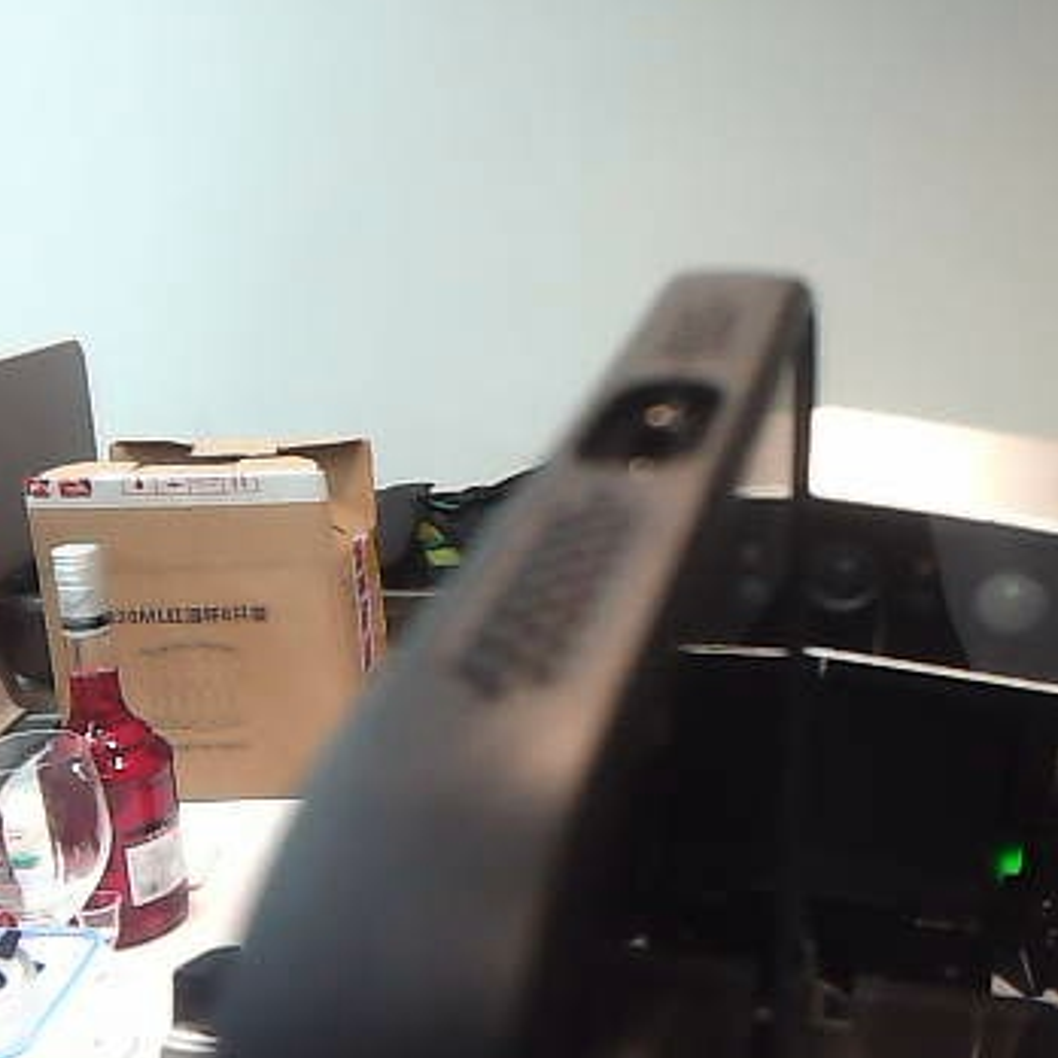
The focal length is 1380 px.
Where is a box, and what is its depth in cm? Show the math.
Position in the image: (247, 627)
Opposite edges: (195, 442), (223, 797)
Size in pixels = sqrt((223 - 195)^2 + (797 - 442)^2) = 356 px
True size ≈ 31.0 cm
Distance = focal length * true size / size in pixels = 1380 * 31.0 / 356 = 120.2 cm
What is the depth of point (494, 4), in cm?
162.1
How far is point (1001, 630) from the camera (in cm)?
17.6
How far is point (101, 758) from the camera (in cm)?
94.0
